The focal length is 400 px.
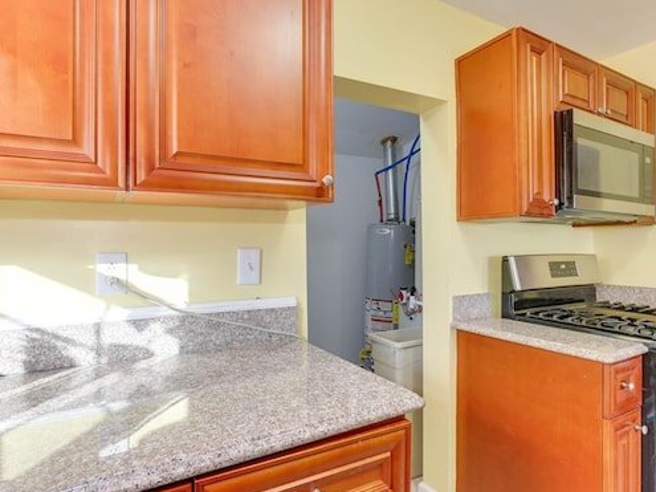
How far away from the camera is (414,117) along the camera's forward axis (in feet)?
9.61

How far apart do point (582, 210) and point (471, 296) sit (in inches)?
22.4

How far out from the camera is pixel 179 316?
124 cm

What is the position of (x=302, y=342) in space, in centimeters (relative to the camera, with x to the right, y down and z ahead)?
(-9, 33, 137)

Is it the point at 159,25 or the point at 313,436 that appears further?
the point at 159,25

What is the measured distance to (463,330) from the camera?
180 cm

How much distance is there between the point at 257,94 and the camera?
104 centimetres

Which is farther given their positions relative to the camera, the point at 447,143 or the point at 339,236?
the point at 339,236

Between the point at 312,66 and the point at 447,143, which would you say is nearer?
the point at 312,66

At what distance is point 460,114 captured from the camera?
1842 millimetres

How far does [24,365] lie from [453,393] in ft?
5.37

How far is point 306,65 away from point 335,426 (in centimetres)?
91

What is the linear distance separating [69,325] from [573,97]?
6.61ft

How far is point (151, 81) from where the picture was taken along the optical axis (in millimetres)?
902

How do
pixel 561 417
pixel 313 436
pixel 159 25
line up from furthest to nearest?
1. pixel 561 417
2. pixel 159 25
3. pixel 313 436

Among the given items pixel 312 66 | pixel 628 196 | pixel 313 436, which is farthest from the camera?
pixel 628 196

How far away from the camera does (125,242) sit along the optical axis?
1.19 meters

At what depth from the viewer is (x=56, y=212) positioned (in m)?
1.10

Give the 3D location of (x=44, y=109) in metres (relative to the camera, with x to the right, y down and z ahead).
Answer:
(-0.58, -0.28, 0.81)

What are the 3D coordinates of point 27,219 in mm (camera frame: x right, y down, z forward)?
(-811, -71, 1066)

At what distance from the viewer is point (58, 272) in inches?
43.3

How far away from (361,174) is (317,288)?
3.82 feet

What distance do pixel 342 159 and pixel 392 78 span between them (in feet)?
6.92
